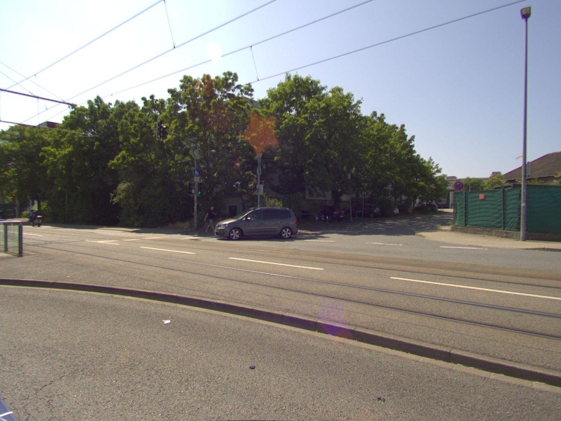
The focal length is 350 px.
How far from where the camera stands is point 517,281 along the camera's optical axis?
718cm

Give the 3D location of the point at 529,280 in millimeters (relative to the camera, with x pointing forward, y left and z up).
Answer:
(7220, -4844, -1325)

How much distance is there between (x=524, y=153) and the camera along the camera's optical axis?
605 inches

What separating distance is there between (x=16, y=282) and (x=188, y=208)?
20347 millimetres

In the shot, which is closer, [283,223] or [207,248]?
[207,248]

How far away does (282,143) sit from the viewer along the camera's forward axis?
2896 cm

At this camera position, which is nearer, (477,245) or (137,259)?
(137,259)

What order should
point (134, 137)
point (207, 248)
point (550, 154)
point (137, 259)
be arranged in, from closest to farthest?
1. point (137, 259)
2. point (207, 248)
3. point (134, 137)
4. point (550, 154)

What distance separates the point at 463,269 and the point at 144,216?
86.6ft

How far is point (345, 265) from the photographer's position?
29.5 feet

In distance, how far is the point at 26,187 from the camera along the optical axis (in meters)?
39.5

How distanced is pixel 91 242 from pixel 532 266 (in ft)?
50.8

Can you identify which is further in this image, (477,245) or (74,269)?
(477,245)

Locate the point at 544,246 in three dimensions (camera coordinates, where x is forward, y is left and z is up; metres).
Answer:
(13.78, -9.76, -1.29)

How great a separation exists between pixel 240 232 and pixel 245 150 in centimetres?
814

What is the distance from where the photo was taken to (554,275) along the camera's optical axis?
7.77 metres

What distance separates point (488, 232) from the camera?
17651mm

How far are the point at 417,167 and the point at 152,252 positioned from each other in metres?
43.5

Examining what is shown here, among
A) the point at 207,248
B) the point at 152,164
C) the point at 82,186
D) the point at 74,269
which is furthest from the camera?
the point at 82,186

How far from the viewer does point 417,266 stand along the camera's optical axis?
878 cm

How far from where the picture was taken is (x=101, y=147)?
121ft

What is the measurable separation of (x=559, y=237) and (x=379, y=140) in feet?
58.9

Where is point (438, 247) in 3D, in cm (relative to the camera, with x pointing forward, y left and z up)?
(1449, -626, -142)
